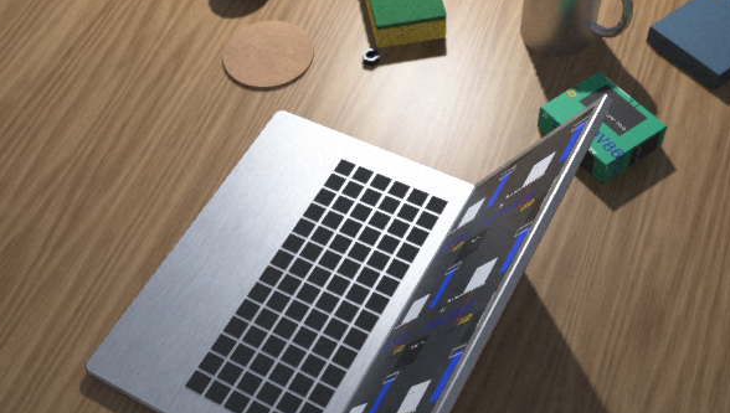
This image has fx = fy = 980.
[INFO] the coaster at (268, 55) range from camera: 1.021 meters
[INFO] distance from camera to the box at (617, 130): 0.909 meters
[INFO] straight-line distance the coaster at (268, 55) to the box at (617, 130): 0.361 meters
